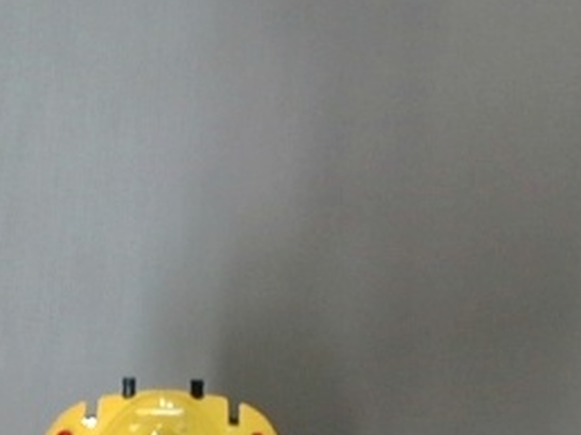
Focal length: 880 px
Operator: What's the distance to pixel 248,411 from the camera position in cm? Roughly is fine. Reply in plain English.
Robot: Pixel 248,411 sits 15 centimeters from the camera.
Operator: Give me the depth of pixel 435,5. Use cm. Roughly is fine. Reply in plain English.
Robot: From where the picture was taken, pixel 435,5 is about 29 centimeters away.
Operator: Please tell me the depth of pixel 230,39 as seen from the camera. Use cm. Roughly is fine. Reply in plain English.
Robot: In this image, the depth of pixel 230,39 is roughly 29 centimeters.
Operator: If you measured straight from pixel 199,176 to pixel 248,411 with a ruler, what would you get in cm? Roughly is fine. Reply in plain English.
Robot: The distance from pixel 199,176 to pixel 248,411 is 14 centimeters.
Operator: Camera-to-pixel 354,50 range in cm? Roughly is fine. Reply in plain English.
Robot: Looking through the camera, pixel 354,50 is about 29 centimeters away.
